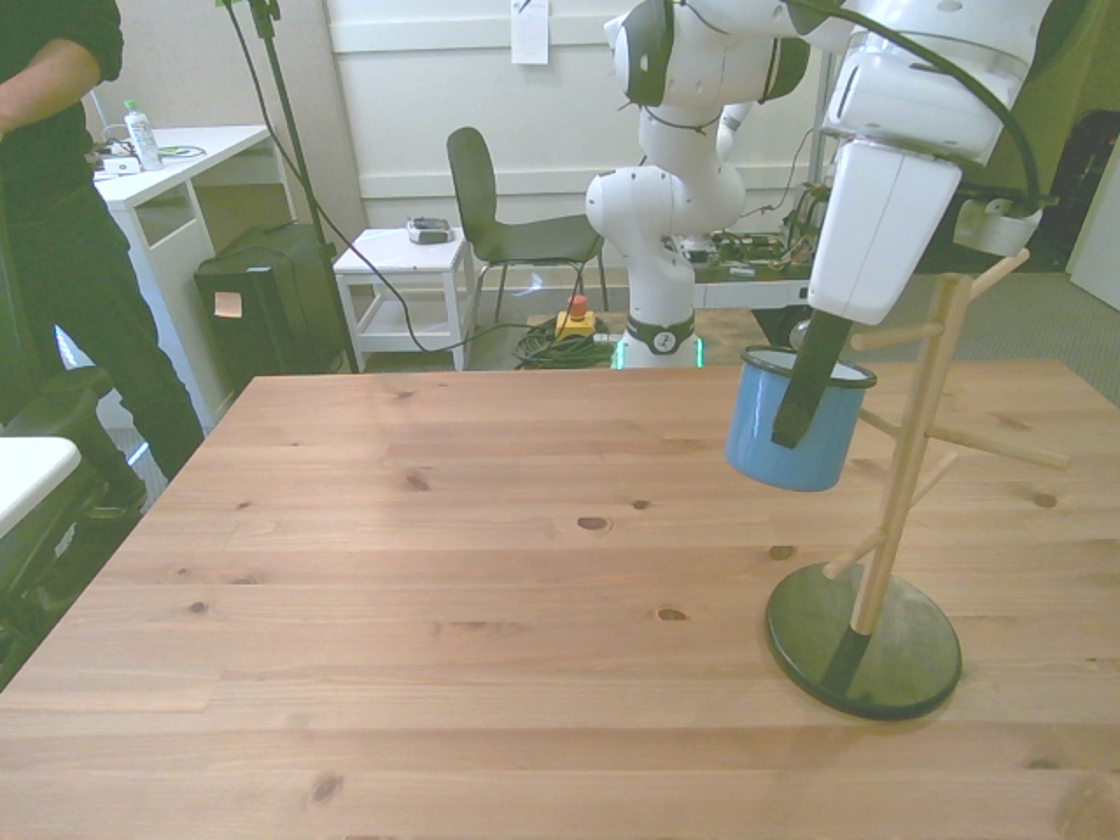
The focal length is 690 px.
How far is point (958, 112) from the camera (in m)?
0.285
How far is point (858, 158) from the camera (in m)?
0.300
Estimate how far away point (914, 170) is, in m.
0.293
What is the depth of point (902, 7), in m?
0.322
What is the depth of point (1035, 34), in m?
0.319
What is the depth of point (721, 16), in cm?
65.1
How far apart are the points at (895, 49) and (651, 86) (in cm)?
47.7
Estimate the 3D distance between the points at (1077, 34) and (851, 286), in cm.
24.6
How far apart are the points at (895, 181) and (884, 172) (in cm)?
0.6
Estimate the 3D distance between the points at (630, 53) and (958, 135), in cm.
54.3
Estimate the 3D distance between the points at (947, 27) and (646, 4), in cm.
49.4
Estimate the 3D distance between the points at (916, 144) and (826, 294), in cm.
7.2
